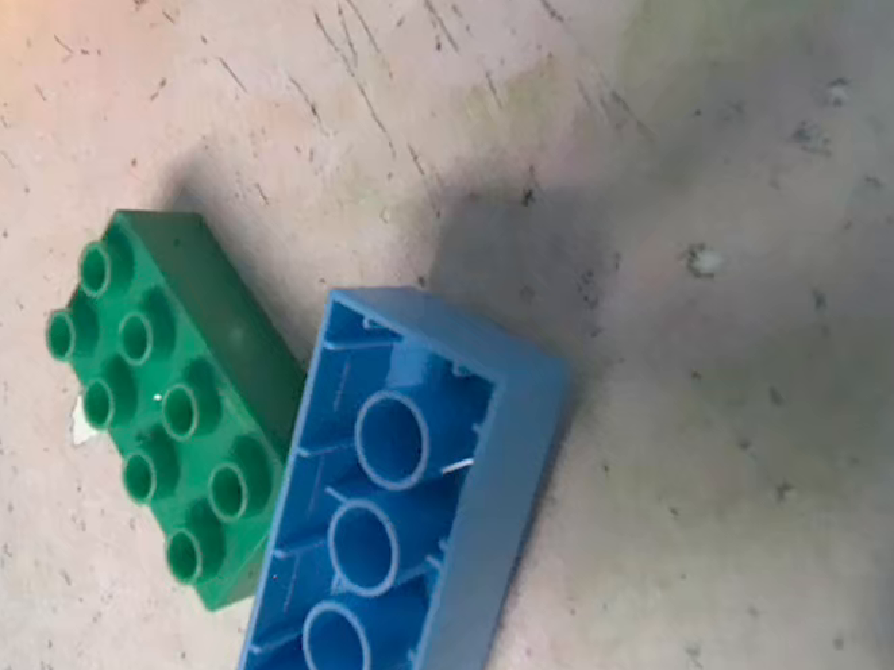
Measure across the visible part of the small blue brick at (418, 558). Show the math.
Physical size ≈ 3.7 cm
Opposite edges: (277, 516), (506, 584)
Size in pixels = √((506 − 277)² + (584 − 516)²) = 239 px
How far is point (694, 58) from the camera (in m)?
0.124
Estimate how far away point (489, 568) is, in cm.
12.9
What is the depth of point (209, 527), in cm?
15.5
